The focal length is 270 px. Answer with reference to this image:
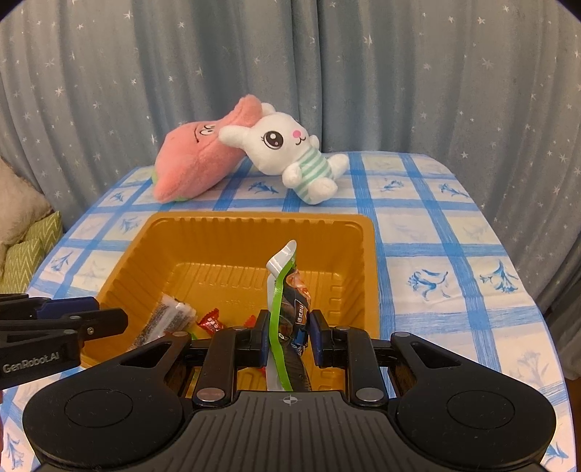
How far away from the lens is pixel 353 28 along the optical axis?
0.399m

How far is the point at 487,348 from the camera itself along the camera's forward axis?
8.39 inches

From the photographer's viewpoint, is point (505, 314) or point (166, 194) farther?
point (166, 194)

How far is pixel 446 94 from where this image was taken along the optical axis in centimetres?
48.8

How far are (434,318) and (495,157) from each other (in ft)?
1.871

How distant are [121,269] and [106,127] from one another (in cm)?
63.2

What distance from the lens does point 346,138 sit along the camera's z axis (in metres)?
0.582

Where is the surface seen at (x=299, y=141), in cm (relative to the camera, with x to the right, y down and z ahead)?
(1.3, -15.9, 37.2)

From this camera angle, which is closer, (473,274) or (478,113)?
(473,274)

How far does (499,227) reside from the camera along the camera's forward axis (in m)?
0.778

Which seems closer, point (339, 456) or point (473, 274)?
point (339, 456)

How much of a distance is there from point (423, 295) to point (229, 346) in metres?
0.258

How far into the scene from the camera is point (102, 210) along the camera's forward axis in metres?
0.486

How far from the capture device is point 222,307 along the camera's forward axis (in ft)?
0.943

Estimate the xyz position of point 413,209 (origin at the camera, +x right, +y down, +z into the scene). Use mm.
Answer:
(192, -66, 393)

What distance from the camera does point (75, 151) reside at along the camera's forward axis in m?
0.627

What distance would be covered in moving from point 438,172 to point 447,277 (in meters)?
0.299
